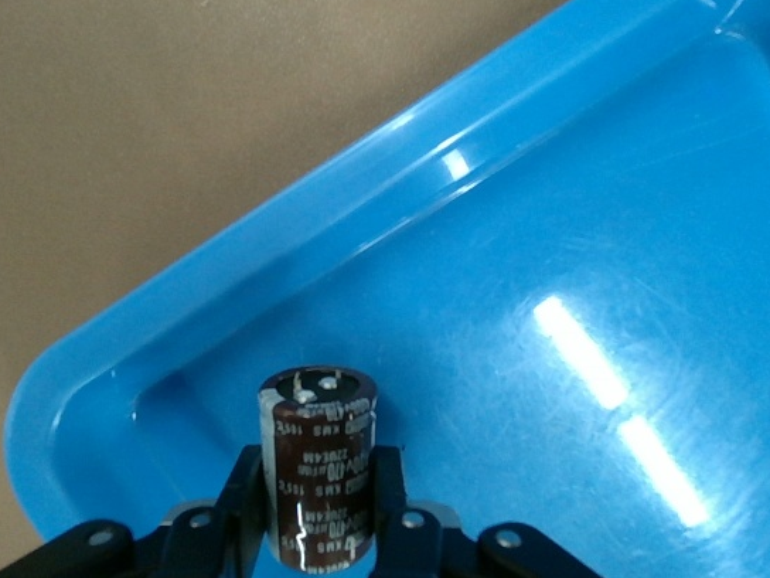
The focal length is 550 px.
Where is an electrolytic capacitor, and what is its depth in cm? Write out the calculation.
Position in the image: (317, 468)
Endpoints: (317, 366), (317, 574)
Span in the image = 574 - 366 = 208 px
Real span: about 5.2 cm
Distance from the camera = focal length * real span / span in the image = 550 * 5.2 / 208 = 13.8 cm
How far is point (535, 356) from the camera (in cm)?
16.4
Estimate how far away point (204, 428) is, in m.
0.173
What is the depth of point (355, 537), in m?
0.138
